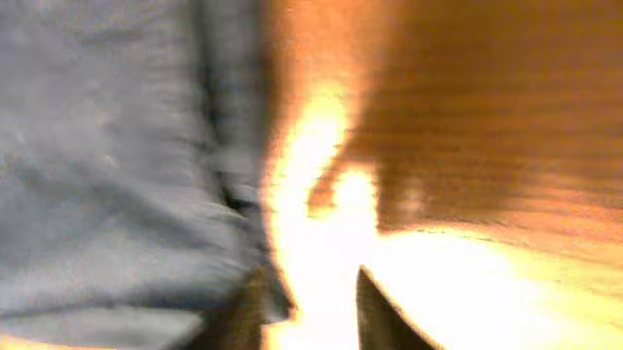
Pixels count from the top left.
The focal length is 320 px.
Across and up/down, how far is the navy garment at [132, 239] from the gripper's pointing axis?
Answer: 8.7 cm to the left and 2.3 cm down
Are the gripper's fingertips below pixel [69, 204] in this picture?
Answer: Yes
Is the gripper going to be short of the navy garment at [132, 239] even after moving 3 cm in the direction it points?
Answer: Yes
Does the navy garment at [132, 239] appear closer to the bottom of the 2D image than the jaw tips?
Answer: No
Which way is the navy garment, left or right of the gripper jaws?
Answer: Left
